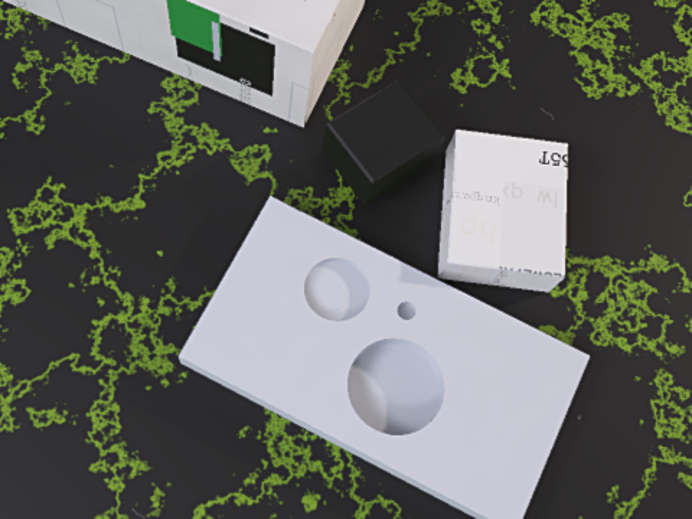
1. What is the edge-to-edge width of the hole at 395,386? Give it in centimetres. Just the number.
3.9
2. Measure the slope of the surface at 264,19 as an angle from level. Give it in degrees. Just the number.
0
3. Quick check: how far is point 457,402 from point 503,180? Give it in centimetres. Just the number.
9.5
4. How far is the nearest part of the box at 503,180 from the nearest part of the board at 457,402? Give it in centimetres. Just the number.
0.5
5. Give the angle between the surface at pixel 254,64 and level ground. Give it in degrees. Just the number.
90
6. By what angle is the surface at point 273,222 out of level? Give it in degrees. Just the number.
0
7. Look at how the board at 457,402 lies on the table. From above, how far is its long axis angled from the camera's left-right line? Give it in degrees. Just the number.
26
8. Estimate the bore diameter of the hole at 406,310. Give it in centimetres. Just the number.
0.8
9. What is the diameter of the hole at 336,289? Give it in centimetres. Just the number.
2.7
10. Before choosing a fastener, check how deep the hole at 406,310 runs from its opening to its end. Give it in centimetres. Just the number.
0.4
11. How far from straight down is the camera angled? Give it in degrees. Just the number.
20
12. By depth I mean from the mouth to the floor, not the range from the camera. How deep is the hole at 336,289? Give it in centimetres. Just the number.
0.4
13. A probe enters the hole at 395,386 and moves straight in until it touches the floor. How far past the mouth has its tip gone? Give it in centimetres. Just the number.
1.0
